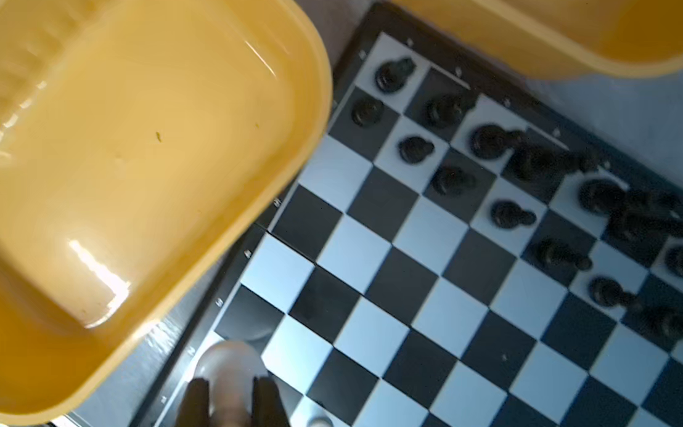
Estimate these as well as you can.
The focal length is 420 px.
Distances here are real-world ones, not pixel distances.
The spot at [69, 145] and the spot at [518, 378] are 29.6 centimetres apart.
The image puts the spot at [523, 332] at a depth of 28.0 centimetres.
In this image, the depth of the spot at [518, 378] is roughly 28.2 centimetres.
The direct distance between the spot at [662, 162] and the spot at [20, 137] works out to 39.6 centimetres.
